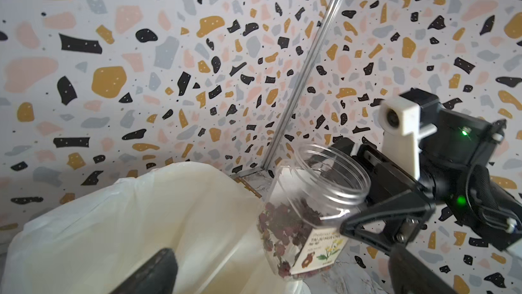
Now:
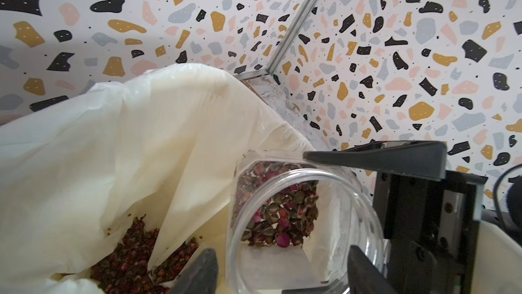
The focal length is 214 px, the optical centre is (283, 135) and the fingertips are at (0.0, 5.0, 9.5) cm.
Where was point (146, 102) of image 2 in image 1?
[149, 189]
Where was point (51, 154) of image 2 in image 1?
[81, 225]
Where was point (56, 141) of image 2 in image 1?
[85, 216]
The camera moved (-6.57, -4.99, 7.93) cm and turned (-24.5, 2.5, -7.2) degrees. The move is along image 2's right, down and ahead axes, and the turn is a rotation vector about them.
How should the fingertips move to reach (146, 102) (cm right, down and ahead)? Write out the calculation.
In image 1: (149, 189)
Lens distortion: small, but non-square pixels can throw off triangulation
Depth by eye ≈ 20.7 cm
Right of the camera = (x − centre x) × depth / focal length = (146 − 283) × 20.7 / 214 = -13.3 cm
Down from the camera = (y − centre y) × depth / focal length = (102 − 135) × 20.7 / 214 = -3.2 cm
From the fingertips = (right, down, depth) − fingertips = (-13.3, -3.2, 20.7) − (0.0, 5.0, 9.5) = (-13.3, -8.2, 11.2) cm
Would closing now pinch that exact spot? no
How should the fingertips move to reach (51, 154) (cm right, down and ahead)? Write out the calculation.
In image 1: (81, 225)
Lens distortion: small, but non-square pixels can throw off triangulation
Depth by eye ≈ 14.1 cm
Right of the camera ≈ -15.2 cm
Down from the camera ≈ 1.1 cm
From the fingertips = (right, down, depth) − fingertips = (-15.2, 1.1, 14.1) − (0.0, 5.0, 9.5) = (-15.2, -3.9, 4.6) cm
Would closing now pinch that exact spot? no
